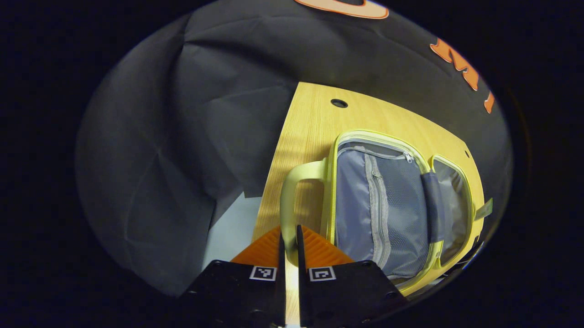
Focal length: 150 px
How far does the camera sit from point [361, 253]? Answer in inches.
It's about 5.8in away.

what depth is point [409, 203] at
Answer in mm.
That's 194mm.

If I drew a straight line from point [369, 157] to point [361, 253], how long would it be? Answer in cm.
17.5cm

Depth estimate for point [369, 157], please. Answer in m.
It's about 0.226m away.

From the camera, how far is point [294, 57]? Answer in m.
It's about 0.357m away.

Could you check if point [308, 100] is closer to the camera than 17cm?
Nope

